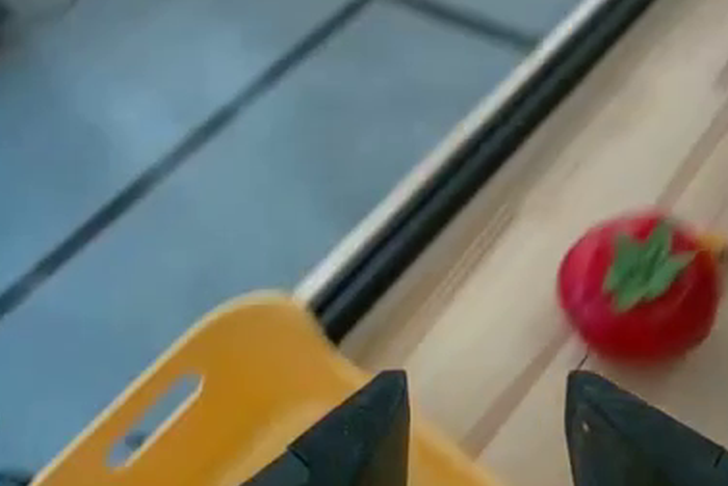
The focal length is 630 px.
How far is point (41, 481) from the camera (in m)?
0.222
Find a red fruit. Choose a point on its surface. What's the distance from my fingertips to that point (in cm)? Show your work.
Where the fingertips would meet: pixel (495, 404), depth ≈ 11.0 cm
Red fruit: pixel (636, 272), depth ≈ 25.1 cm
Forward = object depth - fingertip depth = 25.1 - 11.0 = 14.1 cm
Right of the fingertips ≈ 7.0 cm
Down from the fingertips ≈ -2.8 cm
Total distance = √(forward² + right² + down²) = √(14.1² + 7.0² + (-2.8)²) = 16.0 cm
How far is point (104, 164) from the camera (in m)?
1.826
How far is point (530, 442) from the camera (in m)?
0.284
